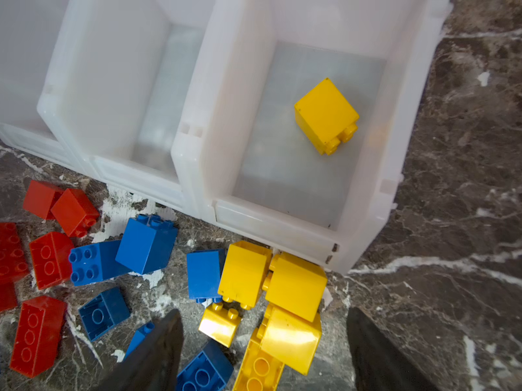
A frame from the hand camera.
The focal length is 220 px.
Input: For someone opposite the camera, to bring the yellow brick seen at (220, 322) closer to the blue brick seen at (105, 311), should I say move it to your left or right?
Output: right
Input: Suppose the yellow brick seen at (220, 322) stays put and the yellow lego seen at (327, 117) is blown away from it. Would the yellow lego seen at (327, 117) drift to the right in the photo?
Output: yes
Input: A box must be placed so both the yellow lego seen at (327, 117) and the blue brick seen at (105, 311) are to its left in the image. Which one should it sit just beside, the yellow lego seen at (327, 117) or the blue brick seen at (105, 311)?
Output: the yellow lego
Input: In a top-to-bottom list of what's in the photo, would the blue brick seen at (105, 311) be placed after the yellow lego seen at (327, 117)?
Output: yes
